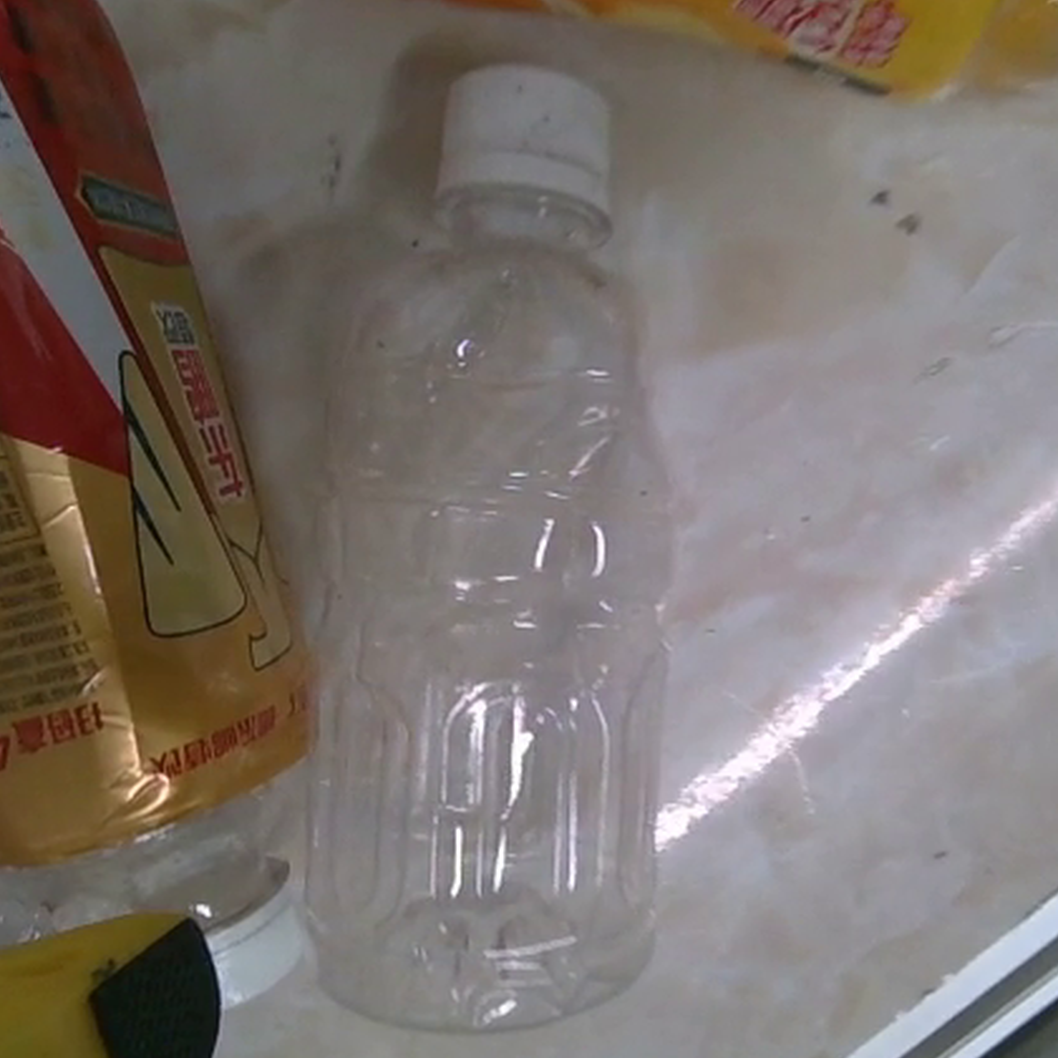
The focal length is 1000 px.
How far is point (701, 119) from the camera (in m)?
0.198
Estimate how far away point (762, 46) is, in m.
0.166
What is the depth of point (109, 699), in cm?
15.4
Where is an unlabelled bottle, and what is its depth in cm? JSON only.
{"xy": [494, 507], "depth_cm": 16.7}
